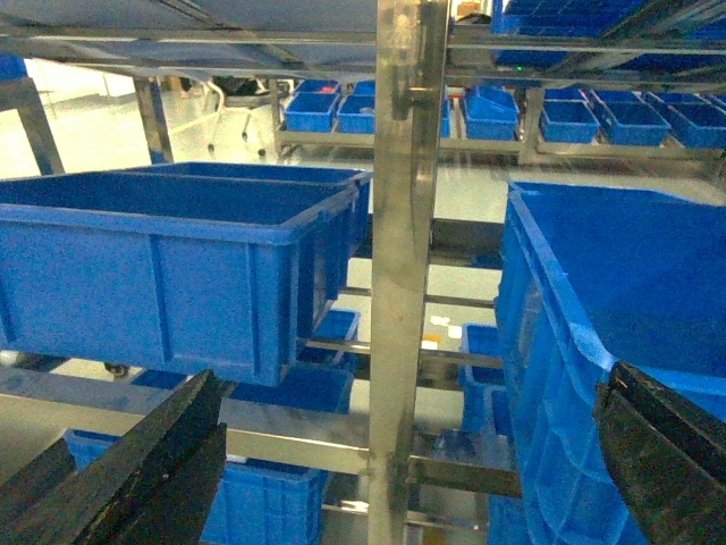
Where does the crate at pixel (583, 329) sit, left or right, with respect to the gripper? right
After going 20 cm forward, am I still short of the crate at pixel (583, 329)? no
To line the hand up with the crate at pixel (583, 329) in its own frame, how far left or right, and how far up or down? 11.7 cm right; 9.2 cm down
